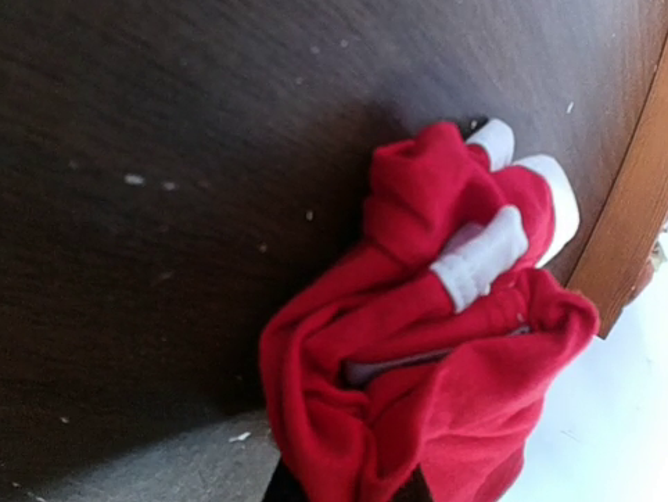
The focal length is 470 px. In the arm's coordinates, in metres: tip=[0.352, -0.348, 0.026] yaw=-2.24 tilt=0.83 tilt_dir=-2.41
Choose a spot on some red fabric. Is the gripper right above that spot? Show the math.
Red fabric: pixel (453, 413)
Where the gripper would land: (349, 429)
Error right in the picture ≈ 0.004 m
Error up in the picture ≈ 0.026 m
Picture right, in the arm's axes = (cos(yaw), sin(yaw)) = (cos(-2.24), sin(-2.24)) = (-0.620, -0.784)
Picture up, in the arm's axes = (-sin(yaw), cos(yaw)) = (0.784, -0.620)
Move = error right * picture right + error up * picture up = 0.004 * (-0.620, -0.784) + 0.026 * (0.784, -0.620) = (0.018, -0.019) m
New position = tip + move = (0.352, -0.348) + (0.018, -0.019) = (0.370, -0.367) m
Distance to move = sqrt(0.018^2 + (-0.019)^2) = 0.026 m
Lined up (within 0.02 m)? 0.026 >= 0.02, so no
